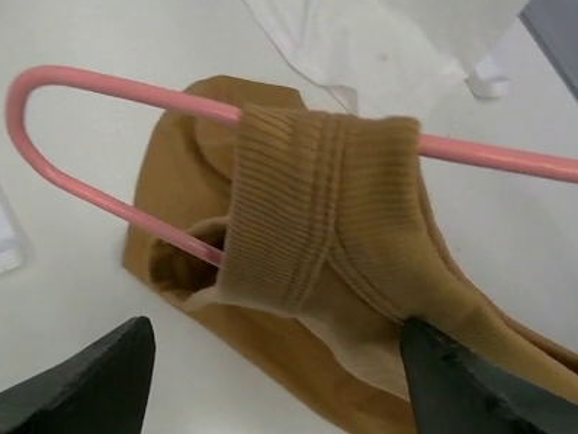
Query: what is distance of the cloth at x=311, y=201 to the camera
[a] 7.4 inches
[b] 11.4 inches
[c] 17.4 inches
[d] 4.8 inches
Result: d
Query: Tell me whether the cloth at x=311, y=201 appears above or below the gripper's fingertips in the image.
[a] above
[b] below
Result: a
